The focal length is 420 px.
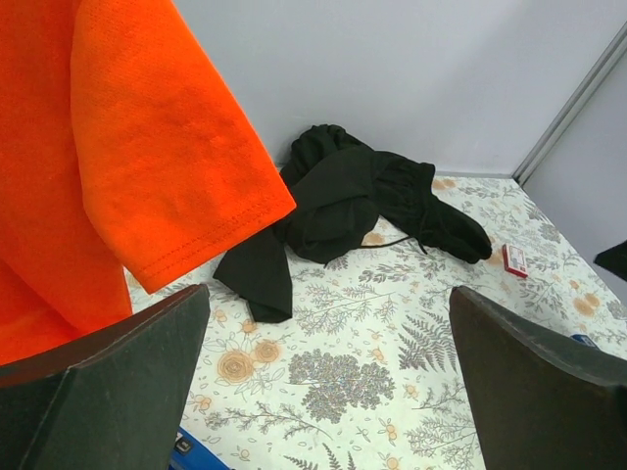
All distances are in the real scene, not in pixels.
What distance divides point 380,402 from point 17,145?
0.422m

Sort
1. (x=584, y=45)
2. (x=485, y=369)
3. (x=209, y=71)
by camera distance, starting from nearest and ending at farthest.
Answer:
1. (x=485, y=369)
2. (x=209, y=71)
3. (x=584, y=45)

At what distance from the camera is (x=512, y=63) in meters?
0.766

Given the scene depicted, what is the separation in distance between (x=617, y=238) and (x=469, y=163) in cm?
33.8

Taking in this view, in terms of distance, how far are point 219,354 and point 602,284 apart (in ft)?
2.377

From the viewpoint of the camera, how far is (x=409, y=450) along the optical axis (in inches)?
17.75

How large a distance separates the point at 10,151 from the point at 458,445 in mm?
497

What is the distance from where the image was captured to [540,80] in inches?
32.19

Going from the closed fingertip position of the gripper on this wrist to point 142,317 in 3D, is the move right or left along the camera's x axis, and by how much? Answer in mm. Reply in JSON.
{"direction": "left", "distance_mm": 50}

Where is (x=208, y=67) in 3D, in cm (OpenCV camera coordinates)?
(-4.9, -7.8, 19.8)

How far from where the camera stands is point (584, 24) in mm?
747

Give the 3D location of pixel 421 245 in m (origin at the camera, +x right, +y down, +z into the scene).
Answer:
(0.180, 0.017, 0.691)

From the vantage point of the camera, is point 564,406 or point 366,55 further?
point 366,55

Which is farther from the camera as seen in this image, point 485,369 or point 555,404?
point 485,369

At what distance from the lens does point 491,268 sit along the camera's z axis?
0.715 metres

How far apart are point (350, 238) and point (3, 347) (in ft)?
1.355

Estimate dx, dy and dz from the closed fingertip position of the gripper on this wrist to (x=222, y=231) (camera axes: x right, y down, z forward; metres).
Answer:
(-0.055, -0.022, 0.083)

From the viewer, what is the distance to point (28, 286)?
36.2 centimetres

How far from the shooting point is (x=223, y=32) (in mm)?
588

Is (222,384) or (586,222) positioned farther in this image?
(586,222)

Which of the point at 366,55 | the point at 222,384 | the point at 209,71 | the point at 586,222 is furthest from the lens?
the point at 586,222

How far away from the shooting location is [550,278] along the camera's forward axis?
0.740m

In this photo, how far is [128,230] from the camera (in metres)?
0.231

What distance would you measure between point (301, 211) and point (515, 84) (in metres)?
0.545

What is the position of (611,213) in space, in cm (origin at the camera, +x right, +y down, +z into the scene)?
(61.3, -4.4, 82.7)

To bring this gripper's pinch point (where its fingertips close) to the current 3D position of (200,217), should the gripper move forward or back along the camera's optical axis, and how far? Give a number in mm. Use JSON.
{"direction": "forward", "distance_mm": 81}

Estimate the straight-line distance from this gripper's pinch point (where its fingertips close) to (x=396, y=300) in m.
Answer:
0.473
